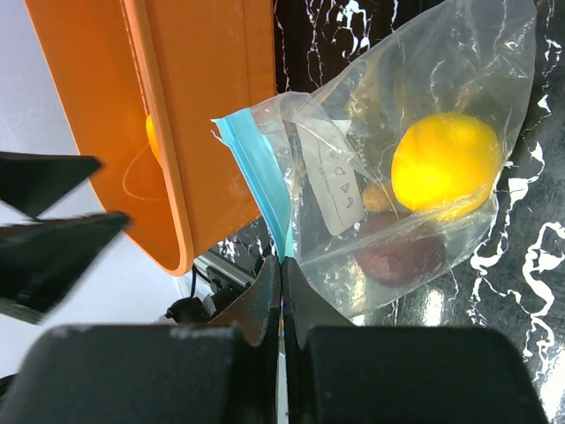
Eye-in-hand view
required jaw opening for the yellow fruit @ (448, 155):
6.7 cm.
